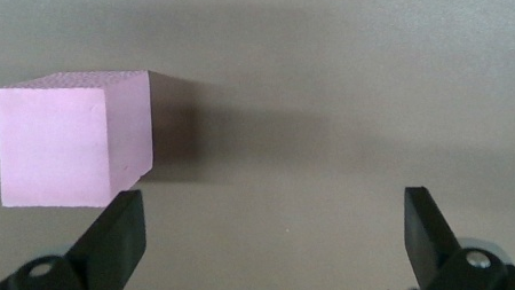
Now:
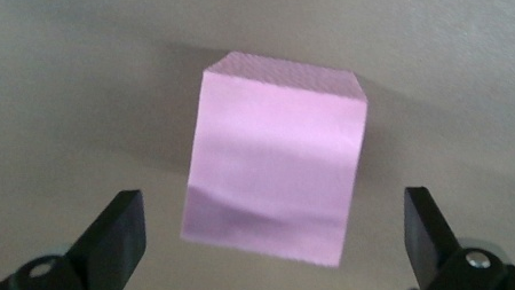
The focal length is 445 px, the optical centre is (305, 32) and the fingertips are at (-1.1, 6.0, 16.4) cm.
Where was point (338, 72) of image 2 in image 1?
[134, 73]
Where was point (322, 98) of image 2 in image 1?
[74, 91]
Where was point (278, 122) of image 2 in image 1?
[48, 114]
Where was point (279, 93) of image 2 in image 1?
[46, 93]
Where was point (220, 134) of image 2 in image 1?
[13, 130]
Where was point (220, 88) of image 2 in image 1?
[7, 99]
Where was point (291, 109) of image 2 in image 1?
[55, 103]
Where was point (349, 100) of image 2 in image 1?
[91, 89]
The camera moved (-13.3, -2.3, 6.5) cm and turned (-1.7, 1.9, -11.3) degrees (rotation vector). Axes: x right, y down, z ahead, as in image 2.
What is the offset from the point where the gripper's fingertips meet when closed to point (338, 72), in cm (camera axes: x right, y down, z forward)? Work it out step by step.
Match in image 1: (134, 73)
Lens distortion: small
Without the rotation = (134, 73) rotated by (1.7, -1.9, 11.3) degrees = (114, 24)
Parallax in x = 114 - 338 = -224 px
Pixels from centre = 114 - 305 = -191 px
Depth = (focal length * move right - pixels from centre * move ahead) / parallax = (445 * (-13.3) - (-191) * 6.5) / (-224) = (-5918.5 - (-1241.5)) / (-224) = -4677 / (-224) = 20.9 cm
Right of the camera = (x - centre x) * depth / focal length = (338 - 305) * 20.9 / 445 = 1.5 cm
Down from the camera = (y - centre y) * depth / focal length = (72 - 32) * 20.9 / 445 = 1.9 cm
Offset = (right, down, depth) - fingertips = (1.5, 1.9, 20.9) - (-1.1, 6.0, 16.4) = (2.6, -4.1, 4.5) cm
Would the fingertips close on that exact spot? no
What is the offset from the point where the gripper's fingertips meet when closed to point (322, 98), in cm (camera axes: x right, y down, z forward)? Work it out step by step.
Match in image 1: (74, 91)
Lens distortion: small
Without the rotation = (74, 91) rotated by (1.7, -1.9, 11.3) degrees = (50, 30)
Parallax in x = 50 - 322 = -272 px
Pixels from centre = 50 - 305 = -255 px
Depth = (focal length * move right - pixels from centre * move ahead) / parallax = (445 * (-13.3) - (-255) * 6.5) / (-272) = (-5918.5 - (-1657.5)) / (-272) = -4261 / (-272) = 15.7 cm
Right of the camera = (x - centre x) * depth / focal length = (322 - 305) * 15.7 / 445 = 0.6 cm
Down from the camera = (y - centre y) * depth / focal length = (98 - 32) * 15.7 / 445 = 2.3 cm
Offset = (right, down, depth) - fingertips = (0.6, 2.3, 15.7) - (-1.1, 6.0, 16.4) = (1.7, -3.7, -0.7) cm
Would the fingertips close on that exact spot? no
